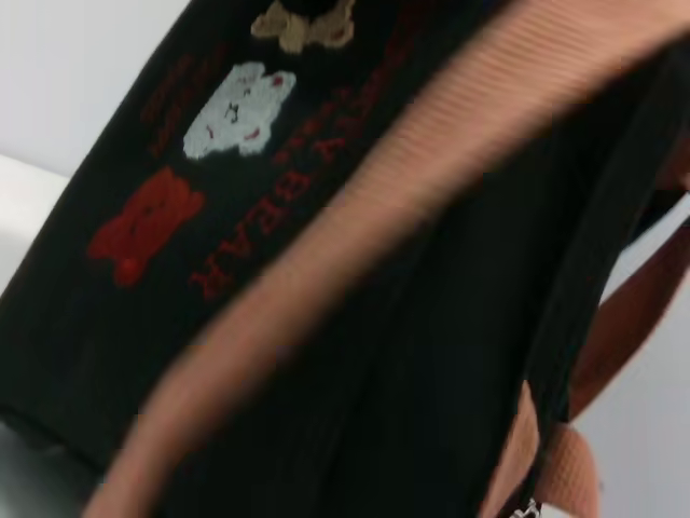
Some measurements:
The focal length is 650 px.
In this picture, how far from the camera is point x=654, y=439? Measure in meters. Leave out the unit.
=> 0.525
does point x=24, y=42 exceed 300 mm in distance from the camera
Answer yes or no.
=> Yes.
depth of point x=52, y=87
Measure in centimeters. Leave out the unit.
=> 67.7
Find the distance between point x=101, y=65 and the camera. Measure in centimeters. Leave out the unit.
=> 68.0
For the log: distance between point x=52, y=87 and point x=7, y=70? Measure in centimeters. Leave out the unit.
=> 4.3
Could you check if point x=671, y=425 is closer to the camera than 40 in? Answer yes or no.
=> Yes.
